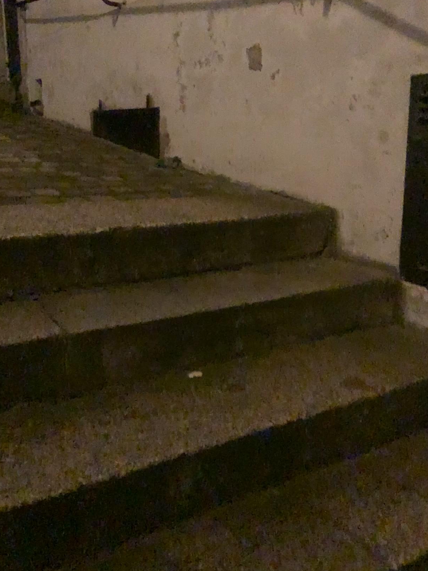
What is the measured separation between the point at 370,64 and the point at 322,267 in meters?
0.66

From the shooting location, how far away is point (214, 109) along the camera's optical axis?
2428mm

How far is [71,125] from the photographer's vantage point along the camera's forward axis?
3.73 m

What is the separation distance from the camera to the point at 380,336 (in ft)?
5.59

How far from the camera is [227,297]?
153cm

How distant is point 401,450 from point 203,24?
75.3 inches

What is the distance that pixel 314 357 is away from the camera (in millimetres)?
1555

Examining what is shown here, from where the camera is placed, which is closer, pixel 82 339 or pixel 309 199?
pixel 82 339

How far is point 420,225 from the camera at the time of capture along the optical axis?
1.66 metres

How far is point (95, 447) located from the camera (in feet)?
3.64

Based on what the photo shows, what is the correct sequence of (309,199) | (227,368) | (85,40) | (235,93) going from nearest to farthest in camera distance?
(227,368), (309,199), (235,93), (85,40)

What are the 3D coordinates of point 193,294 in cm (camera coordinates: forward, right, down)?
(155, -6, 2)

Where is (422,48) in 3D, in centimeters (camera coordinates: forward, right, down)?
(156, 59, -67)

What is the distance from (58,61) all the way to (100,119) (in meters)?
0.80

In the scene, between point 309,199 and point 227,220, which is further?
point 309,199

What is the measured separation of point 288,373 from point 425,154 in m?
0.75

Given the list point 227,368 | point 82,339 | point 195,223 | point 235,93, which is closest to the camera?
point 82,339

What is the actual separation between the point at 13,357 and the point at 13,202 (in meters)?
0.74

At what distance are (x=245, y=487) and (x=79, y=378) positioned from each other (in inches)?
17.5

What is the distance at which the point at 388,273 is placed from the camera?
1.78 meters

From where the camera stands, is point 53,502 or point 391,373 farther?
point 391,373

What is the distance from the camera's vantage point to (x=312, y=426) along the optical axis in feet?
4.26

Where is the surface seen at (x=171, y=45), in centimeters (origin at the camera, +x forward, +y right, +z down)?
(264, -20, -114)
